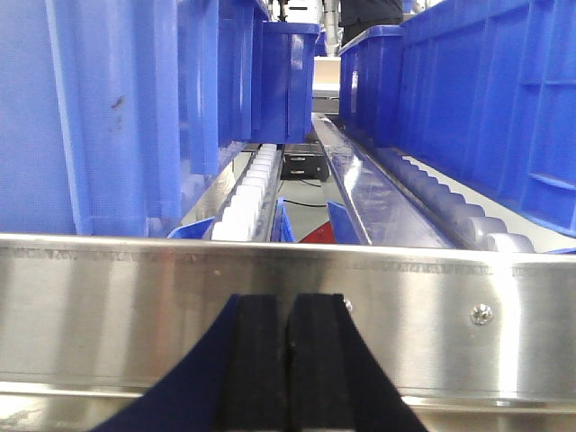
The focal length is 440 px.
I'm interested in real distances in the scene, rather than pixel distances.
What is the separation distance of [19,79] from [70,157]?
0.041 meters

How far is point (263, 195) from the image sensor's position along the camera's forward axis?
0.382 m

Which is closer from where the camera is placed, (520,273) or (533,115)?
(520,273)

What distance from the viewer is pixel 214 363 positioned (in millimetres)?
85

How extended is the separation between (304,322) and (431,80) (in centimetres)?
44.4

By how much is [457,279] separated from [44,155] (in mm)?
201

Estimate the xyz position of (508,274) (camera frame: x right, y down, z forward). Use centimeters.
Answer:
(10.3, 3.4, 19.8)

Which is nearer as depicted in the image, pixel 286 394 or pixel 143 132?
pixel 286 394

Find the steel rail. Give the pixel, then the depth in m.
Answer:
[431, 316], 0.199 m

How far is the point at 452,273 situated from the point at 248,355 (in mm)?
139

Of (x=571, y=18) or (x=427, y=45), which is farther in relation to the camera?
(x=427, y=45)

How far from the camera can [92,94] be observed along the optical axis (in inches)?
8.32

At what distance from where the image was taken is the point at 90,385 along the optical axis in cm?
20.8

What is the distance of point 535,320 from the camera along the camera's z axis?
198mm

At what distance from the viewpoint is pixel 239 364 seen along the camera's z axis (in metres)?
0.084

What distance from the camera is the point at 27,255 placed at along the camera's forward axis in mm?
199

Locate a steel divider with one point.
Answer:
[378, 199]

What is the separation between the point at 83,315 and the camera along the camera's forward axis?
0.199 metres

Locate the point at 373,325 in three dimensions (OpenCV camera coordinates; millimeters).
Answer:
(45, 59, 207)
